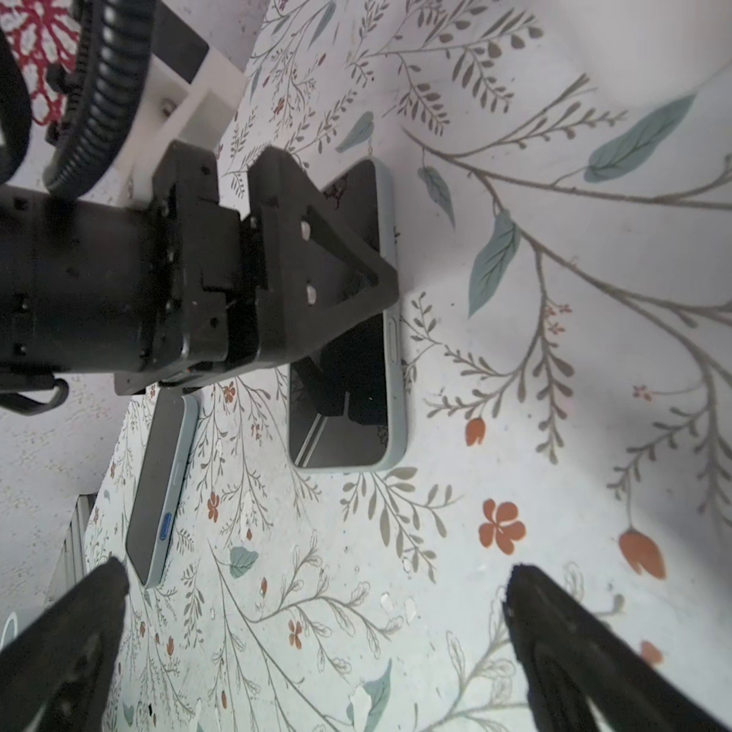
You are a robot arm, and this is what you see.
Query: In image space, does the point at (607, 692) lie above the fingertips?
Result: No.
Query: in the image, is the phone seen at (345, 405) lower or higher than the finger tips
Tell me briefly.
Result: In the image, the phone seen at (345, 405) appears higher than the finger tips.
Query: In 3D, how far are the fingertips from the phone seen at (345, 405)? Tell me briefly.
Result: The phone seen at (345, 405) is 4.2 inches away.
